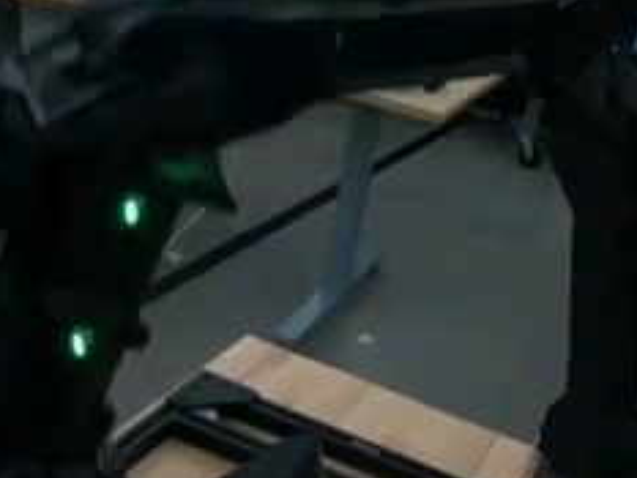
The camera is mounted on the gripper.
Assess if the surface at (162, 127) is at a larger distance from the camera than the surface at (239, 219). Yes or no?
No.

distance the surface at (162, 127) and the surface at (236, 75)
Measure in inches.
1.4 inches.

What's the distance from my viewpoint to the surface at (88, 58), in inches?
14.0 inches.

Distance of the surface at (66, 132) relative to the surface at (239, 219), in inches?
114.0 inches.

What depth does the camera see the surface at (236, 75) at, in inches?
14.1 inches.

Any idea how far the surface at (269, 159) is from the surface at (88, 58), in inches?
137.8 inches.

